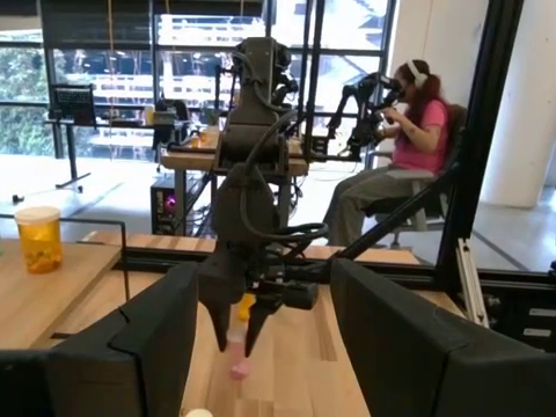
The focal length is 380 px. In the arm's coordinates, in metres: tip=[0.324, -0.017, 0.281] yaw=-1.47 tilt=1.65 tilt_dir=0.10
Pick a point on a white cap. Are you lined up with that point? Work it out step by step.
White cap: at (34, 214)
Spot straight below the gripper: below the picture
Offset right in the picture: about -0.216 m
Offset up in the picture: about 0.284 m
Picture right, in the arm's axes = (cos(yaw), sin(yaw)) = (cos(-1.47), sin(-1.47)) = (0.101, -0.995)
Picture up, in the arm's axes = (-sin(yaw), cos(yaw)) = (0.995, 0.101)
Move = offset right * picture right + offset up * picture up = -0.216 * (0.101, -0.995) + 0.284 * (0.995, 0.101) = (0.261, 0.244) m
Target = tip + move = (0.324, -0.017) + (0.261, 0.244) = (0.585, 0.227) m
Distance to move = sqrt(0.261^2 + 0.244^2) = 0.357 m
Lined up (within 0.02 m)? 0.357 >= 0.02, so no
